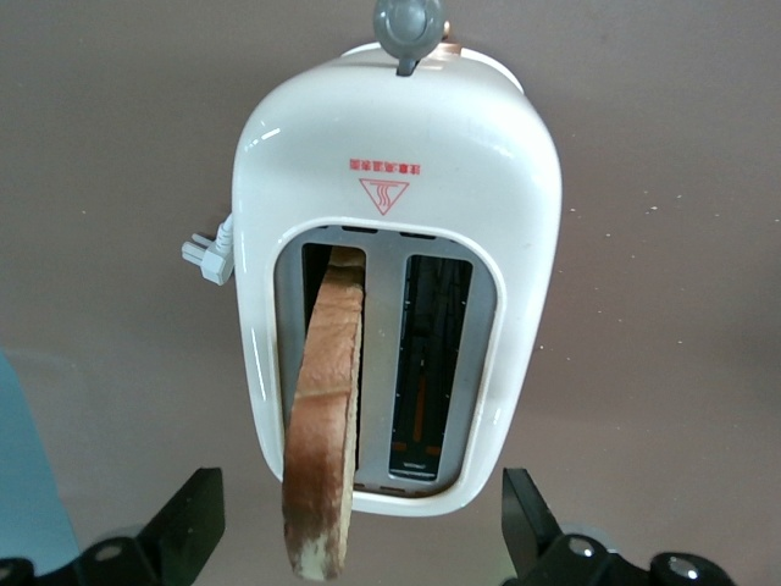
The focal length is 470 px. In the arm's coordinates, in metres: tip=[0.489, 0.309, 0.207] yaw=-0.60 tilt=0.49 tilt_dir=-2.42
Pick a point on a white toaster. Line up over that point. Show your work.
White toaster: pixel (397, 183)
Going straight down, the gripper lands at: (387, 367)
Error right in the picture ≈ 0.007 m
Error up in the picture ≈ 0.087 m
Picture right, in the arm's axes = (cos(yaw), sin(yaw)) = (cos(-0.60), sin(-0.60)) = (0.825, -0.565)
Picture up, in the arm's axes = (-sin(yaw), cos(yaw)) = (0.565, 0.825)
Move = error right · picture right + error up · picture up = 0.007 · (0.825, -0.565) + 0.087 · (0.565, 0.825) = (0.055, 0.068) m
New position = tip + move = (0.489, 0.309) + (0.055, 0.068) = (0.544, 0.377) m
Distance to move = √(0.055² + 0.068²) = 0.087 m
Lined up already (within 0.02 m)? 0.087 ≥ 0.02, so no
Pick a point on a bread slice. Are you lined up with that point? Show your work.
Bread slice: pixel (327, 415)
Going straight down, the gripper lands at: (387, 367)
Error right in the picture ≈ -0.010 m
Error up in the picture ≈ 0.029 m (measured parallel to the ground, though from here the point appears below the landing spot)
Picture right, in the arm's axes = (cos(yaw), sin(yaw)) = (cos(-0.60), sin(-0.60)) = (0.825, -0.565)
Picture up, in the arm's axes = (-sin(yaw), cos(yaw)) = (0.565, 0.825)
Move = error right · picture right + error up · picture up = -0.010 · (0.825, -0.565) + 0.029 · (0.565, 0.825) = (0.008, 0.030) m
New position = tip + move = (0.489, 0.309) + (0.008, 0.030) = (0.497, 0.339) m
Distance to move = √(0.008² + 0.030²) = 0.031 m
Lined up (within 0.02 m)? 0.031 ≥ 0.02, so no
